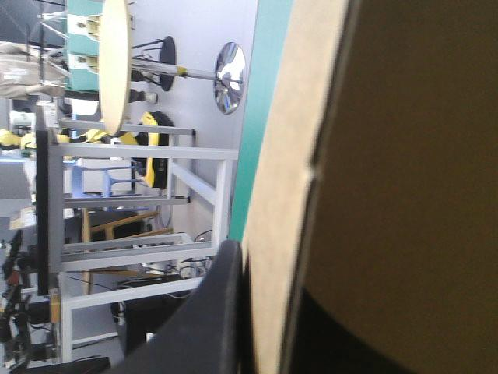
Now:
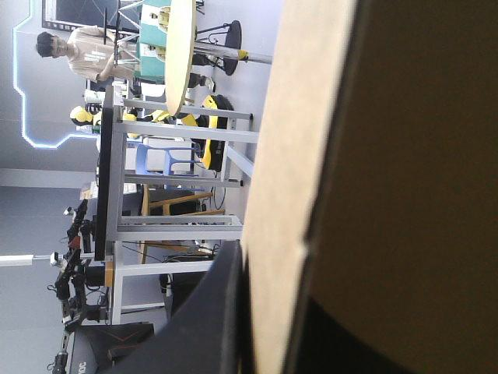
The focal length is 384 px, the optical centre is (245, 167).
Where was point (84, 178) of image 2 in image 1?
[13, 205]
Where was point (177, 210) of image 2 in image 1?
[120, 233]
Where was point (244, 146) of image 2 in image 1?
[189, 162]
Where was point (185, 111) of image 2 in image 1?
[124, 129]
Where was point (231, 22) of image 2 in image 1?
[164, 37]
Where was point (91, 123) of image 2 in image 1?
[19, 146]
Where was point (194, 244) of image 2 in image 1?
[142, 267]
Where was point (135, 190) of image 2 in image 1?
[71, 215]
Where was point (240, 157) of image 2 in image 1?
[185, 173]
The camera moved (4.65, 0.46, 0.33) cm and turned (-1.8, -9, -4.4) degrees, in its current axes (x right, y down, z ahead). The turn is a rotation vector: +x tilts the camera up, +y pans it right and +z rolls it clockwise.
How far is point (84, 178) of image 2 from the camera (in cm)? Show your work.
In image 1: (13, 205)
Lens distortion: small
Without the rotation = (13, 205) rotated by (1.8, 9, 4.4) degrees = (88, 176)
Shift in x = 88 - 84 = 4 px, too small to triangulate
Estimated depth ≈ 547.9 cm
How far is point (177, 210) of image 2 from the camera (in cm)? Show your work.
In image 1: (120, 233)
Lens distortion: small
Without the rotation = (120, 233) rotated by (1.8, 9, 4.4) degrees = (180, 211)
Shift in x = 180 - 177 = 3 px, too small to triangulate
Estimated depth ≈ 366.0 cm
